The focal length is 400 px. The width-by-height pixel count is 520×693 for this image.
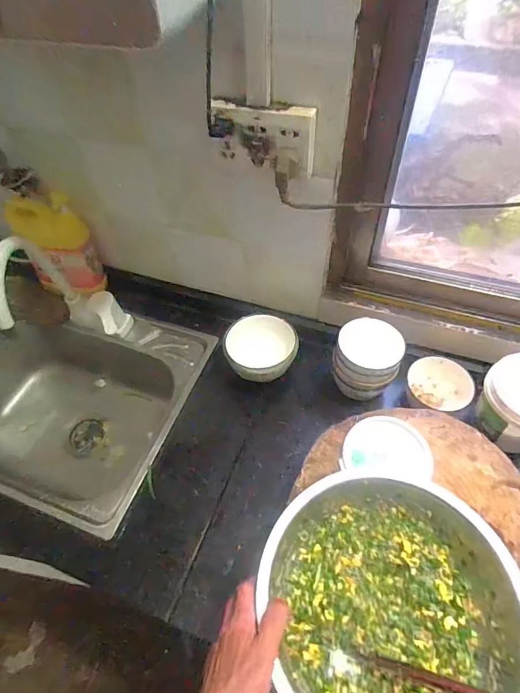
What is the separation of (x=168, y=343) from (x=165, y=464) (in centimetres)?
26.1

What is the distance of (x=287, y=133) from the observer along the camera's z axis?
52.3 cm

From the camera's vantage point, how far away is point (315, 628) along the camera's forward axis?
44.4 centimetres

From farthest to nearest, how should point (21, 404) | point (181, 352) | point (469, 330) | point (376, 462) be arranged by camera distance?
point (21, 404) > point (181, 352) > point (469, 330) > point (376, 462)

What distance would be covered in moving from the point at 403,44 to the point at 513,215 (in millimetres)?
627

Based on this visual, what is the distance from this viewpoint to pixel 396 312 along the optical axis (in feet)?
2.322

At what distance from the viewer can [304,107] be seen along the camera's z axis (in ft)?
1.675

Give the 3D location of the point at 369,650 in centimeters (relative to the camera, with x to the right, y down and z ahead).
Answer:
(11.5, 32.1, 42.6)

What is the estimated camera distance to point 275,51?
48.0 cm

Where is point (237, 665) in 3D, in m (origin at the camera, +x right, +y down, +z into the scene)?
(-0.020, 0.286, 0.362)

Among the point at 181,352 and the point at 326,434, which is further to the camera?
the point at 181,352

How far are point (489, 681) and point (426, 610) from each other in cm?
8.2

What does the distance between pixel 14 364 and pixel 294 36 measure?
2.945 feet

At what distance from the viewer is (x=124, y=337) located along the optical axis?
84.5 centimetres

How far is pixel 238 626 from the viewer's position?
394 millimetres

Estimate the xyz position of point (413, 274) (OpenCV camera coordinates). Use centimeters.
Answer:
(26.0, -12.3, 68.4)

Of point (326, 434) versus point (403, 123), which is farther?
point (326, 434)

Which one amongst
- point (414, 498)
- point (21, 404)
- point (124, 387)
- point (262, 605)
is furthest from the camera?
point (124, 387)

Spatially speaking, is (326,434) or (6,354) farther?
(6,354)

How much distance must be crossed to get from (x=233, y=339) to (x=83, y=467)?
1.452 ft

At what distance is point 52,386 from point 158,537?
558 mm

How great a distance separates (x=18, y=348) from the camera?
96.3 cm

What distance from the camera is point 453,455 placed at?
58.5 cm
